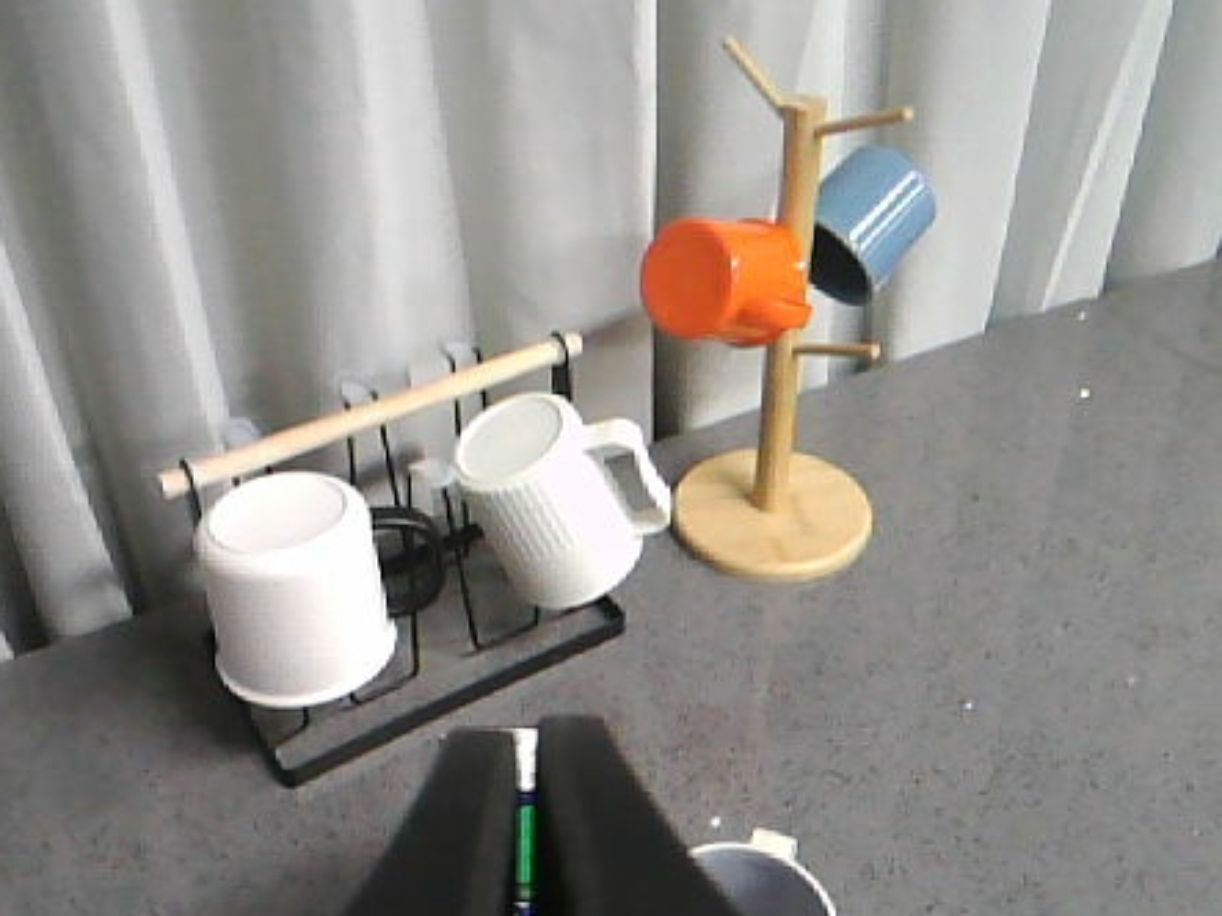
the orange mug at pixel (721,280) physical width ... 6.4 centimeters
the orange mug at pixel (721,280) actual length ... 9.0 centimeters
depth at the orange mug at pixel (721,280) ... 72.2 centimeters
the cup at pixel (564,528) observed depth ... 72.8 centimeters
